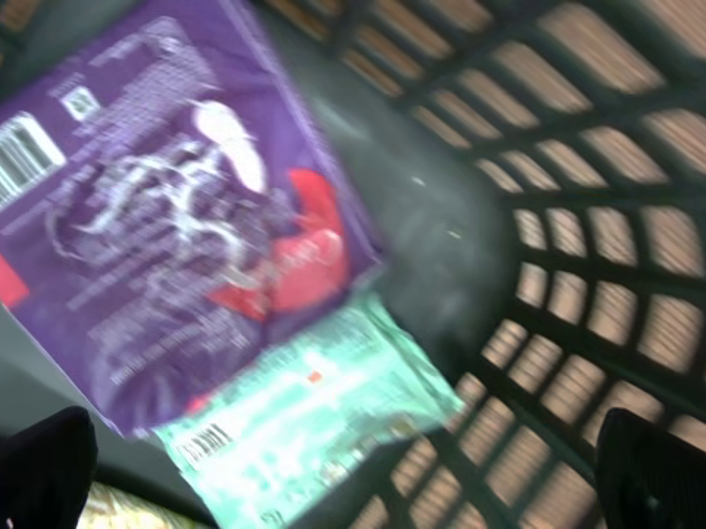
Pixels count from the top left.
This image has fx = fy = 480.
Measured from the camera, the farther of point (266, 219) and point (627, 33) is point (266, 219).
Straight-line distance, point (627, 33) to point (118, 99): five inches.
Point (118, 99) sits six inches from the camera.
